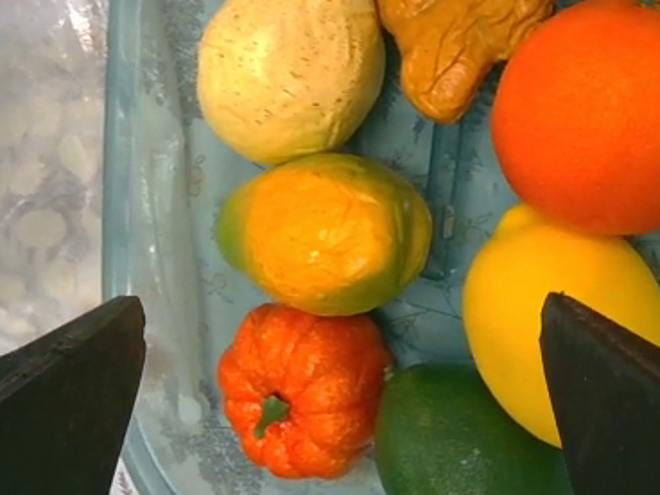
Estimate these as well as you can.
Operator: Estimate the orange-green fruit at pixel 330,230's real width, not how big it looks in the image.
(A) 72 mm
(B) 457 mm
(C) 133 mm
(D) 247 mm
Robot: A
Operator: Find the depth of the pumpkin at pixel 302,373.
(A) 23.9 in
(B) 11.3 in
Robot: B
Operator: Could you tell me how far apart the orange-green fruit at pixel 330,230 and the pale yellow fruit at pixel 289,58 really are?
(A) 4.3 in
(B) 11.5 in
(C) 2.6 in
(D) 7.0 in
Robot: C
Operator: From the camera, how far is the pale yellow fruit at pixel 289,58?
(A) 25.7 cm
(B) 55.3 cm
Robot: A
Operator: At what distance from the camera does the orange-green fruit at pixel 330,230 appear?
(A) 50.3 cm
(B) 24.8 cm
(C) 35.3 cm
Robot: B
